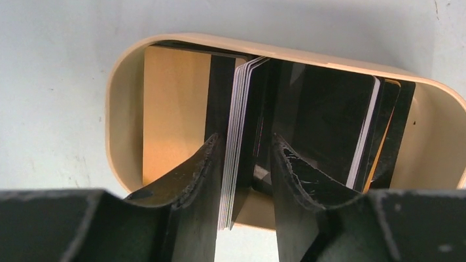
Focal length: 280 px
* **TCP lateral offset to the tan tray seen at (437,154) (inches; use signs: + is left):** -4.4
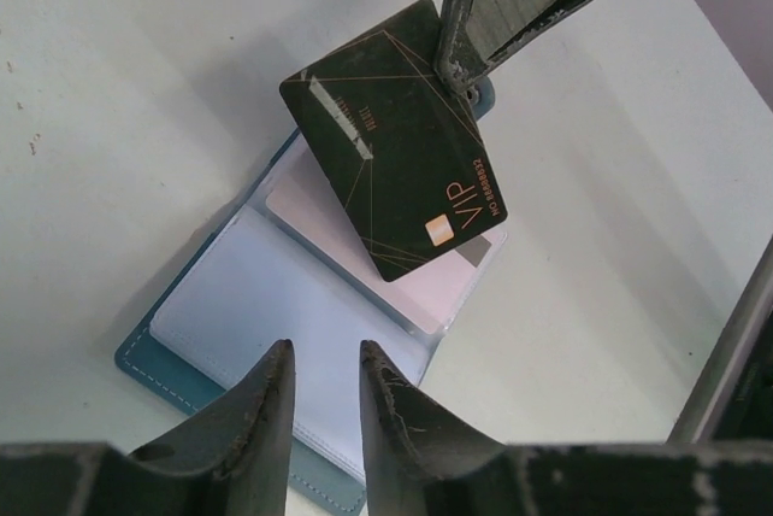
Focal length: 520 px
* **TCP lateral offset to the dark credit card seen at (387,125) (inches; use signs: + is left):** -0.8
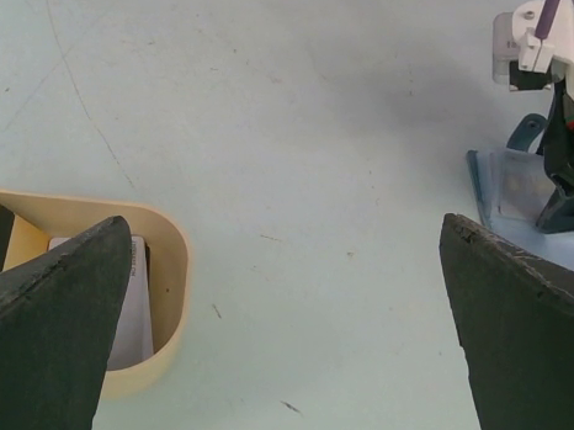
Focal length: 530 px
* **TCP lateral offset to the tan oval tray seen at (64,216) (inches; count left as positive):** +5.1
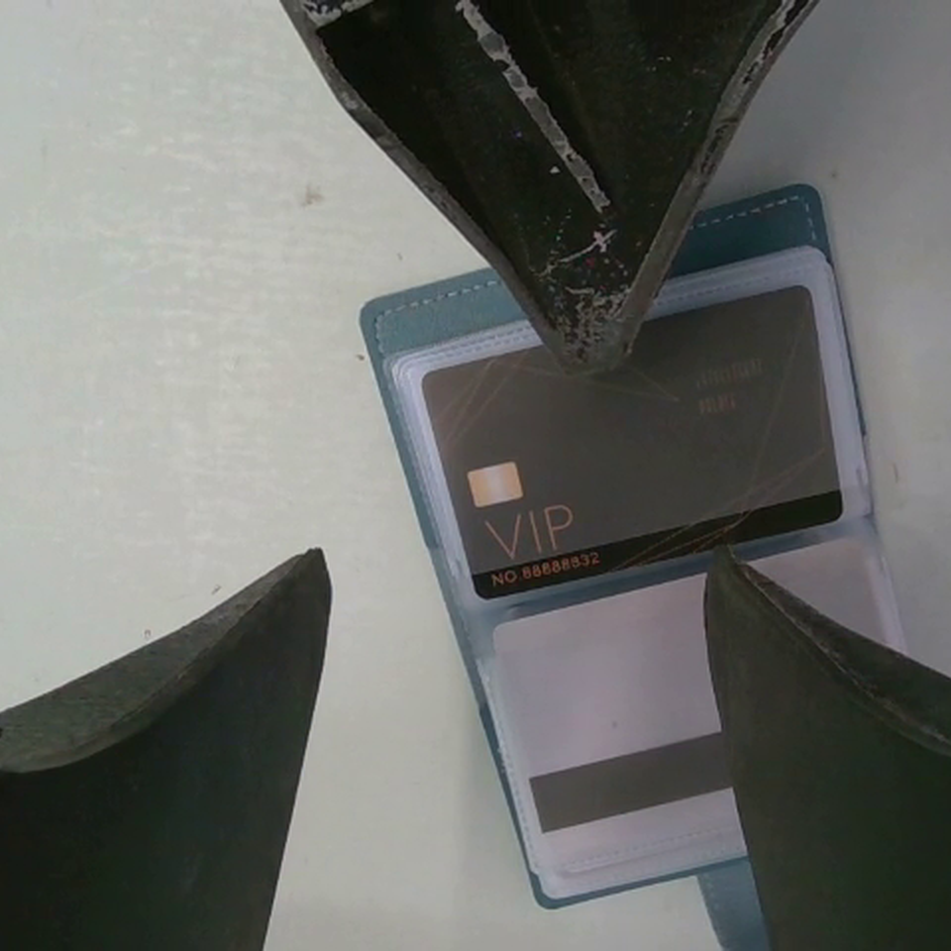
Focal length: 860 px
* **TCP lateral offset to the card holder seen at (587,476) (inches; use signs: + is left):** -0.6
